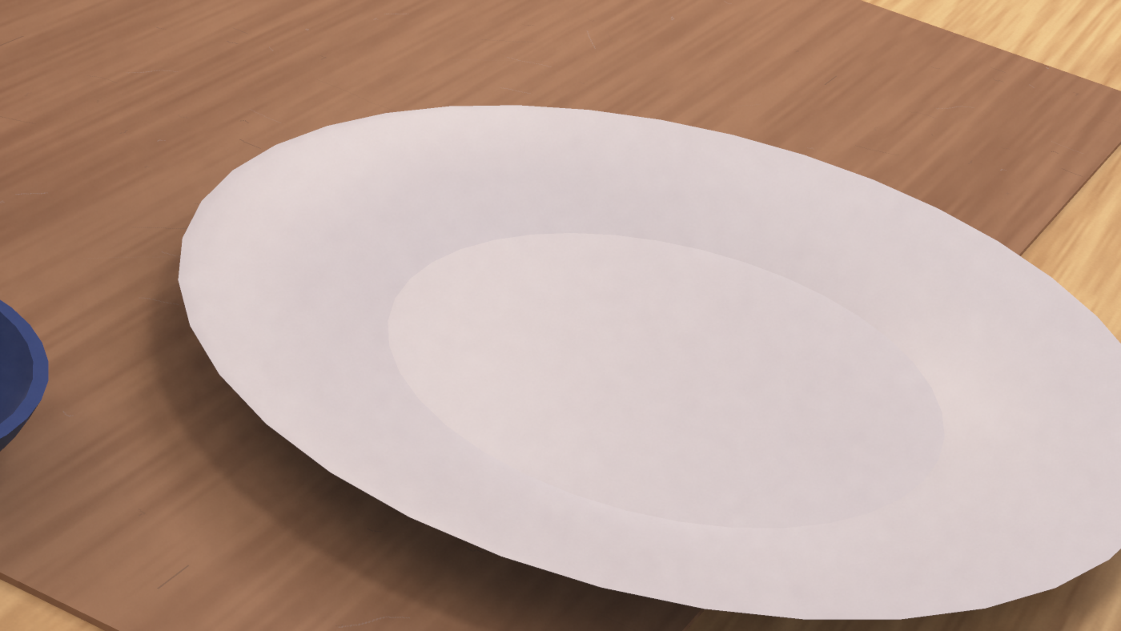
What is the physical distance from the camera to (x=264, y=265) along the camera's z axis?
0.561 m

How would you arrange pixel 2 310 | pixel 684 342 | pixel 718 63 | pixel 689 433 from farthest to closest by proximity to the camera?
pixel 718 63, pixel 684 342, pixel 689 433, pixel 2 310

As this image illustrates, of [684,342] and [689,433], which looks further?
[684,342]

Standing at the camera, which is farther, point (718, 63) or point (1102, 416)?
point (718, 63)

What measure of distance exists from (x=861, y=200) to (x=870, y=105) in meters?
0.106

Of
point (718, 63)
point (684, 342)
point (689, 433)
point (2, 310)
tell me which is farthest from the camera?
point (718, 63)

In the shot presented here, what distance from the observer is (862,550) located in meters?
0.507

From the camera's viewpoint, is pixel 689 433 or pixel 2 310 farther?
pixel 689 433

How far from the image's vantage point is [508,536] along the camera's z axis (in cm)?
47.9

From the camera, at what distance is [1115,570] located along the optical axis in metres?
0.542

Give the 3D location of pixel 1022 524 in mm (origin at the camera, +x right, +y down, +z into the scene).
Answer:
(98, 44, 524)

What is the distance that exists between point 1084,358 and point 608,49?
0.696 feet

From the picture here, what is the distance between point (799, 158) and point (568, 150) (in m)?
0.064

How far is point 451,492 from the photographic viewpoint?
0.492m

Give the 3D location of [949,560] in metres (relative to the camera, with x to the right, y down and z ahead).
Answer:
(0.079, 0.050, 0.505)

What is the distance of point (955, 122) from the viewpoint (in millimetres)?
751

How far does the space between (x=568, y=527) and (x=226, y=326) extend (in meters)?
0.091

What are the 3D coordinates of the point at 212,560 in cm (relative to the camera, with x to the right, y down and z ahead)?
(-6.7, 4.7, 47.9)

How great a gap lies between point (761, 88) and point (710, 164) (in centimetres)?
9.7

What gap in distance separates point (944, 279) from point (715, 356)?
0.250 feet

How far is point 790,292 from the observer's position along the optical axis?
619mm

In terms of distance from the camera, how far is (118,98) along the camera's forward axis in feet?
2.147

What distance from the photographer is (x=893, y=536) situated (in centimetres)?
51.7
